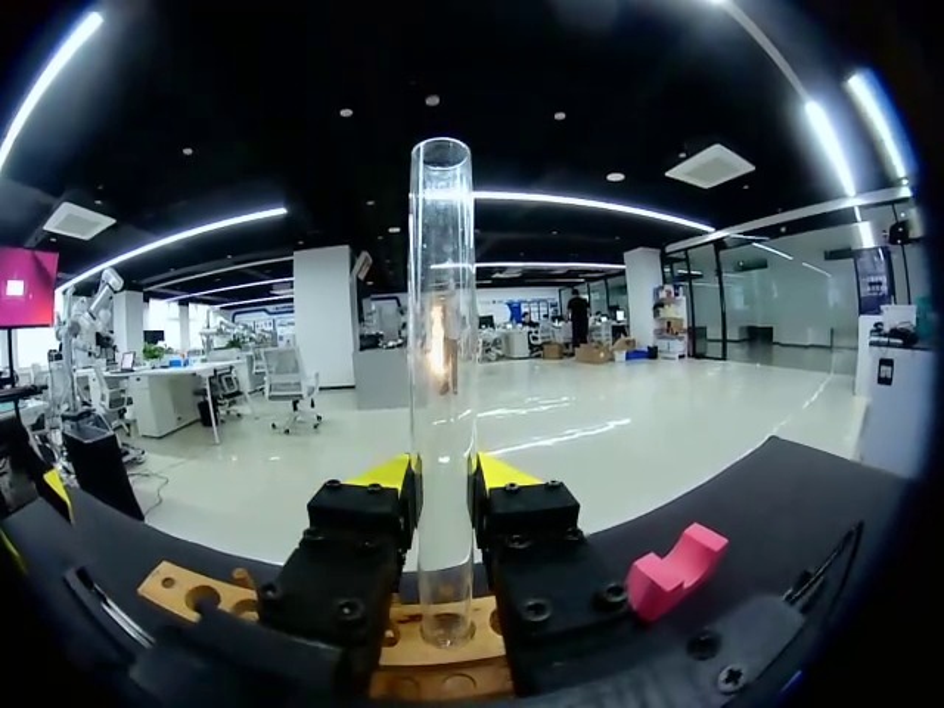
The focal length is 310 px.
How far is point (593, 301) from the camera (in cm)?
567.8
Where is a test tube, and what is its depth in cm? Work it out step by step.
Position in the image: (441, 339)
Edge pixels: (410, 390), (475, 390)
Span in the image = 475 − 410 = 65 px
Physical span ≈ 2.0 cm
Depth = focal length × physical span ÷ span in the image = 310 × 2.0 ÷ 65 = 9.5 cm
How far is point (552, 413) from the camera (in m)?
3.056
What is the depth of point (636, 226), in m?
4.614
